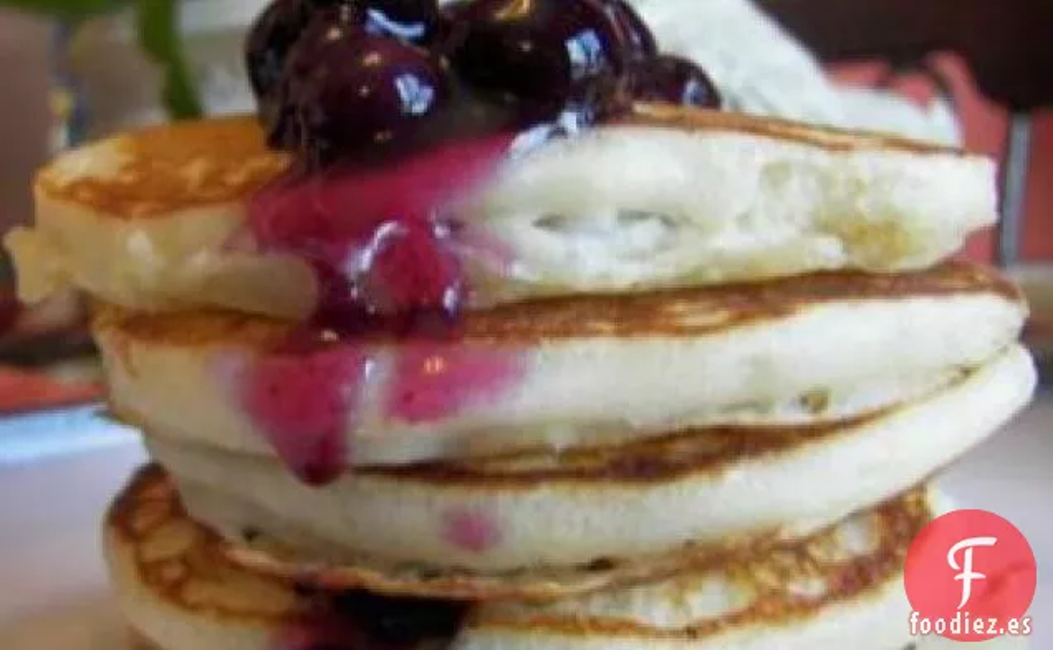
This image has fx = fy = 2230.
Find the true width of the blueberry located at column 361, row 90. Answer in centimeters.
About 1.4 cm.
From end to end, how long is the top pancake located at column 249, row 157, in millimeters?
About 95 mm, I think.
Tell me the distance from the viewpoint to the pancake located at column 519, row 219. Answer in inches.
Somewhere near 7.9 in.
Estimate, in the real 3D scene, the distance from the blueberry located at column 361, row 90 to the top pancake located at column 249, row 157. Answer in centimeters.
I get 3.1 cm.
